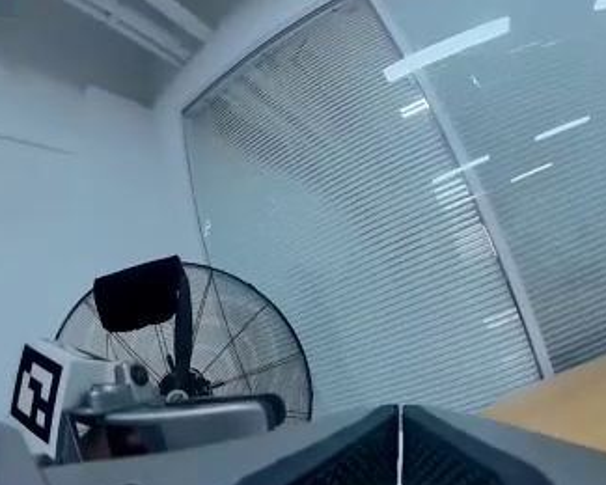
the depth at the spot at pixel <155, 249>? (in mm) 1402 mm
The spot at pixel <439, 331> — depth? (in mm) 695 mm
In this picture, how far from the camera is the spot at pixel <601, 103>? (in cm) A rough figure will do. 46 cm
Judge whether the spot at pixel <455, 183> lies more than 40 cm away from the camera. Yes
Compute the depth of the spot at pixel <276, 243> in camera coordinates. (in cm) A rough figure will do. 101 cm
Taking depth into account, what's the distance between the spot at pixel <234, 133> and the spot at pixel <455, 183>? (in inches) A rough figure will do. 35 in
